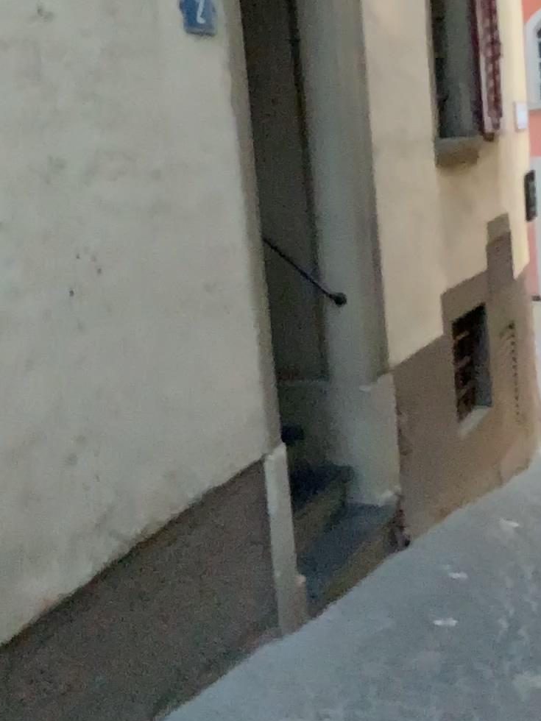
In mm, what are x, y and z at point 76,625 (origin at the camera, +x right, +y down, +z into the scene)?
(-501, 687, 3123)

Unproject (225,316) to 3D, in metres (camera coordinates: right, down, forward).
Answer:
(-0.15, -0.15, 3.87)

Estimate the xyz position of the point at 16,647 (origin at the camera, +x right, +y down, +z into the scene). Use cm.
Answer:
(-60, 68, 288)

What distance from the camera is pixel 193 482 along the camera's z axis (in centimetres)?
368

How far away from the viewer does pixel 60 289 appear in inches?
119

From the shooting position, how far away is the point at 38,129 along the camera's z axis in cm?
295

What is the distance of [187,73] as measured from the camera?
3667 mm

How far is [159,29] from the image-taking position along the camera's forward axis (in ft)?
11.6

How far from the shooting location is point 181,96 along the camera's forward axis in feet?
11.9

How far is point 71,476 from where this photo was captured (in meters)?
3.08

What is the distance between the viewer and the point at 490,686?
3789mm

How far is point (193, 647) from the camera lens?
3708mm
